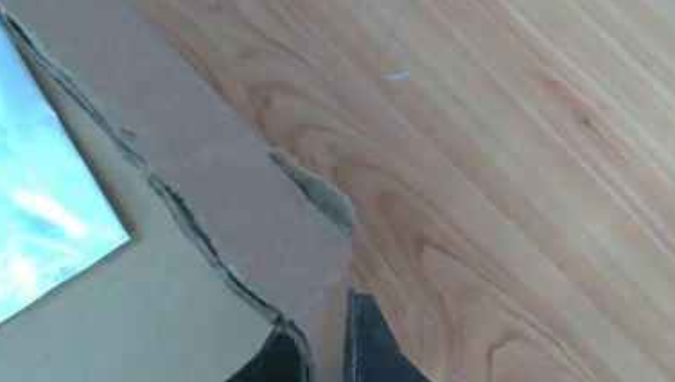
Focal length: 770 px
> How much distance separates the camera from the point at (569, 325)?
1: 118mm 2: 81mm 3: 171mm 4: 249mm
4
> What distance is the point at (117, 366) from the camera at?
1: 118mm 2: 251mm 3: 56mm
2
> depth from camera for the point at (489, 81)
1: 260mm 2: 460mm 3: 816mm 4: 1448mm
1
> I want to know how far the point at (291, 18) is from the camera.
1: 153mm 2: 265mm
2
